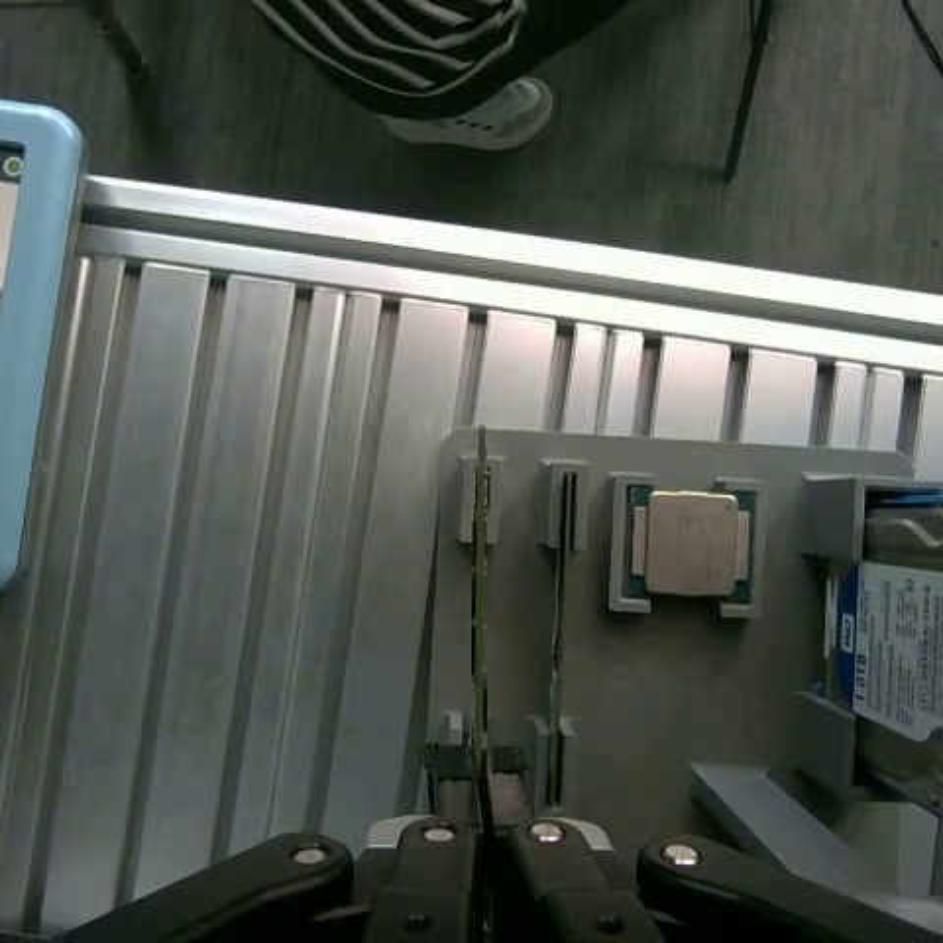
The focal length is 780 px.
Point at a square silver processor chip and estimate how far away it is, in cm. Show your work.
Position in the image: (690, 525)
Edges: (691, 596), (695, 494)
Size in the image = √((695 − 691)² + (596 − 494)²) = 102 px
True size ≈ 4.2 cm
Depth = focal length × true size ÷ size in the image = 780 × 4.2 ÷ 102 = 32.1 cm
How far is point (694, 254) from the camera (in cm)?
120.0
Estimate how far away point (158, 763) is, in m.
0.344
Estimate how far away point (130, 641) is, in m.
0.346
